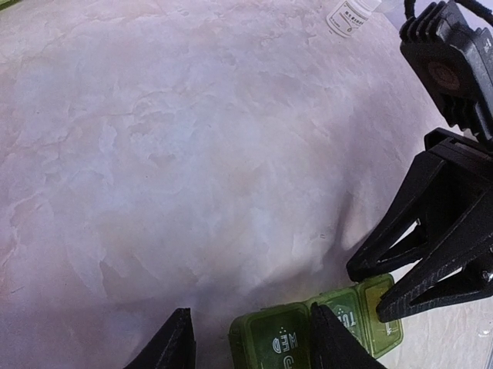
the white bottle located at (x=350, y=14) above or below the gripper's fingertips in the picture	Above.
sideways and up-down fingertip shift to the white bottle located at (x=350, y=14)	4 inches right and 6 inches up.
